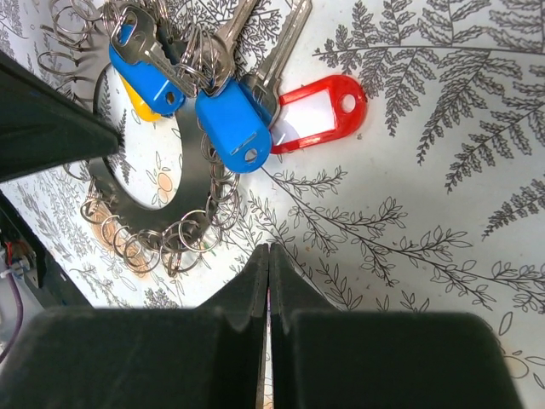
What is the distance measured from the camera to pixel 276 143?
0.140 meters

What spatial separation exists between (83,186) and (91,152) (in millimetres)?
74

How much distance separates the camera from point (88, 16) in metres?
0.191

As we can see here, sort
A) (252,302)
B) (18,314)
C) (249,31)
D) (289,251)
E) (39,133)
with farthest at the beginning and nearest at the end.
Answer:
(18,314) → (39,133) → (289,251) → (249,31) → (252,302)

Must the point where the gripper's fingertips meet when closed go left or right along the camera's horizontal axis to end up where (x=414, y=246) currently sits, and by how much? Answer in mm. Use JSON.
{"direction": "right", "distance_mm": 52}

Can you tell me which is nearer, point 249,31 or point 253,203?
point 249,31

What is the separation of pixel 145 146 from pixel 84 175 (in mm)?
89

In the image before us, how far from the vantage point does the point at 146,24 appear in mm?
154

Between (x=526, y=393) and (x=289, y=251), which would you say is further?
(x=289, y=251)

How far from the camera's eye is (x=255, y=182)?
154mm

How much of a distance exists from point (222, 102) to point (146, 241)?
0.130 meters

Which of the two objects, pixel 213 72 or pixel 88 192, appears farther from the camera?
pixel 88 192

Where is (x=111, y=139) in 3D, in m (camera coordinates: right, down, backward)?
(-0.096, -0.041, -0.199)

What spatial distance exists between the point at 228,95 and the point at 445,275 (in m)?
0.106

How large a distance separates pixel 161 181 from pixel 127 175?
36 millimetres

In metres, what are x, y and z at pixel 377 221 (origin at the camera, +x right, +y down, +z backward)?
(0.039, 0.005, -0.124)

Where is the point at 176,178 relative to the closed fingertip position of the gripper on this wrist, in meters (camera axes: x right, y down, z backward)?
(-0.052, -0.036, -0.038)

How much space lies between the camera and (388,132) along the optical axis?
11.2 cm

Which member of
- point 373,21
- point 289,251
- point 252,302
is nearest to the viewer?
point 252,302

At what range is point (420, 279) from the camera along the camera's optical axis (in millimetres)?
121

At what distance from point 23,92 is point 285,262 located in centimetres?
15.5

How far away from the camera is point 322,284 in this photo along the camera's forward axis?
14.9 centimetres

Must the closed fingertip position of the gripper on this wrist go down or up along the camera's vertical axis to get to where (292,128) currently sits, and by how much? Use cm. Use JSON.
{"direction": "up", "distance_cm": 5.1}

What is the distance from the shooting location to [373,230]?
0.126m

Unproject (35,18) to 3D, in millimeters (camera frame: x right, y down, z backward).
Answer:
(-162, -130, -226)

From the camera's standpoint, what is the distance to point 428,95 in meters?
0.102

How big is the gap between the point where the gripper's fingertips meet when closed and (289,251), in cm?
1.0
